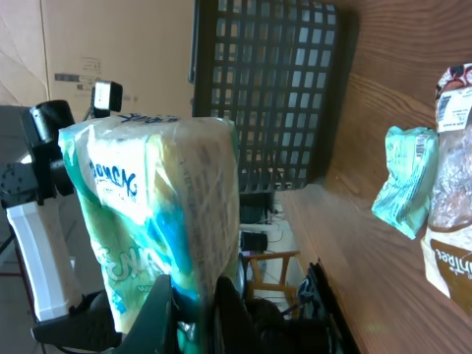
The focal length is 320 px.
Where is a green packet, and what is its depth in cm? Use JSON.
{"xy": [400, 206], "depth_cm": 35.3}
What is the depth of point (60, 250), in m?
0.494
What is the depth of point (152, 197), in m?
0.072
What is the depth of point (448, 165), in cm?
29.3
